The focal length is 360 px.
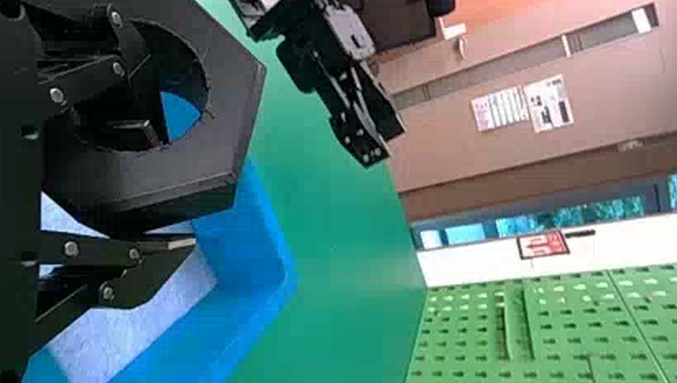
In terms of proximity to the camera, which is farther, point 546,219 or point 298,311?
point 546,219

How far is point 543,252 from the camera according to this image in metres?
1.30

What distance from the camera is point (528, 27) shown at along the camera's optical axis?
2.06m

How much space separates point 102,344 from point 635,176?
260.1 cm

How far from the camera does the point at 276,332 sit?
1.628 ft

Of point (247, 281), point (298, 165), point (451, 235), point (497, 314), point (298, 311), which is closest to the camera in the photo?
point (247, 281)

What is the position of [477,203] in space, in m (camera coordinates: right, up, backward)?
(0.939, -0.078, -2.398)

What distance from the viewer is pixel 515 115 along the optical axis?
84.54 inches

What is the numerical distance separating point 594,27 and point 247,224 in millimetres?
2373

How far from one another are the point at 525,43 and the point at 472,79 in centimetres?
34.1

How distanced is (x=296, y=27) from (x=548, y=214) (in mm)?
3911

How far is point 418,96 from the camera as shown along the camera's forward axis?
2.38 metres

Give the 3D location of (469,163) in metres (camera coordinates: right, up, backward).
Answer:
(0.849, 0.182, -2.310)

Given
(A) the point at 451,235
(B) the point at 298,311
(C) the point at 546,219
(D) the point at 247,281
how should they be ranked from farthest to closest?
(A) the point at 451,235 → (C) the point at 546,219 → (B) the point at 298,311 → (D) the point at 247,281

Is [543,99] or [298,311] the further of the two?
[543,99]

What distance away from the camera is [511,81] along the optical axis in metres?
2.11

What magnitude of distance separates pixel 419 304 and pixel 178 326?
2.822ft

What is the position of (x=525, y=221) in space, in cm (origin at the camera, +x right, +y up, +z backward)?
(191.6, -30.4, -362.8)

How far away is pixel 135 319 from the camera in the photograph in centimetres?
31.6

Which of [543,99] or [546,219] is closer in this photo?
[543,99]

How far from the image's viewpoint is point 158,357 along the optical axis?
0.992 ft

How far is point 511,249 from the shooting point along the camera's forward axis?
4.588 ft

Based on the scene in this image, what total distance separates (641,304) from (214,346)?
38.06 inches
